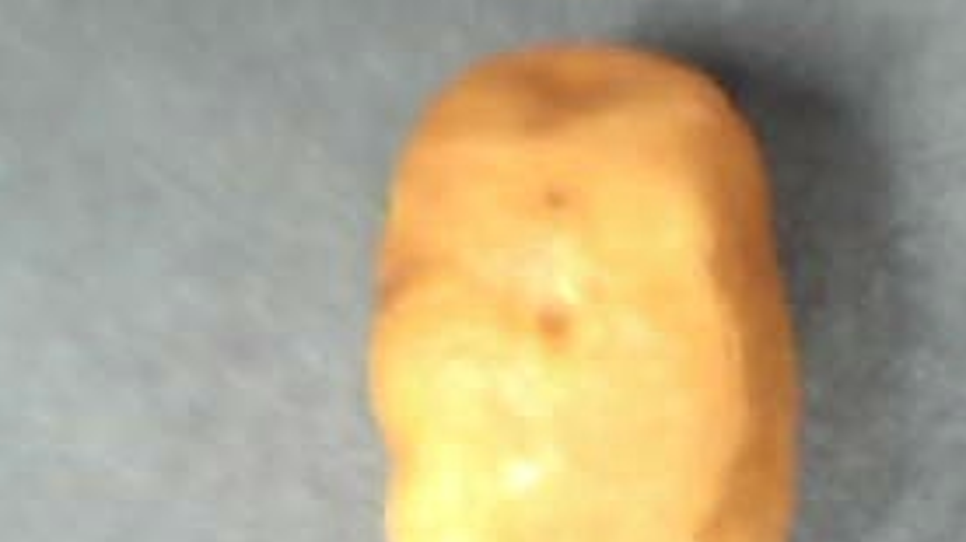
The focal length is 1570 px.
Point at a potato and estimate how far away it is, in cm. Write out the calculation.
Position in the image: (582, 375)
Endpoints: (369, 381), (799, 381)
Apparent size = 799 − 369 = 430 px
Physical size ≈ 5.9 cm
Depth = focal length × physical size ÷ apparent size = 1570 × 5.9 ÷ 430 = 21.5 cm
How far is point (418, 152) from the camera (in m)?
0.217
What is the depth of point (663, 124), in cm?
20.6
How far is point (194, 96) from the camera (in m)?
0.271
